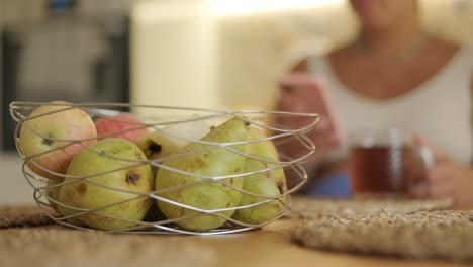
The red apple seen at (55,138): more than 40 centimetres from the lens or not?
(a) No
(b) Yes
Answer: b
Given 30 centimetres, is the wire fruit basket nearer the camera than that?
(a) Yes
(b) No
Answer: b
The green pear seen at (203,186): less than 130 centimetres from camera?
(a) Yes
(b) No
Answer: a
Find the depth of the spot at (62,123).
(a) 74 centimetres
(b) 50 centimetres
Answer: a
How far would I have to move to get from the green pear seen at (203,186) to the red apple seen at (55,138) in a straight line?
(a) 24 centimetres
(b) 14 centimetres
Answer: b
